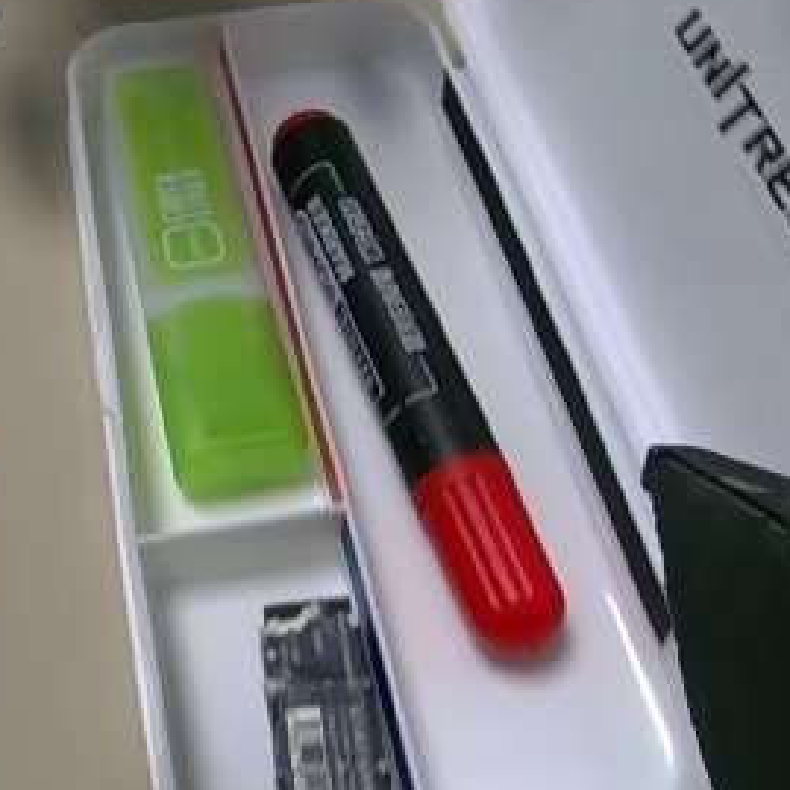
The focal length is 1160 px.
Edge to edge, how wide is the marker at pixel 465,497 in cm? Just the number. 1.6
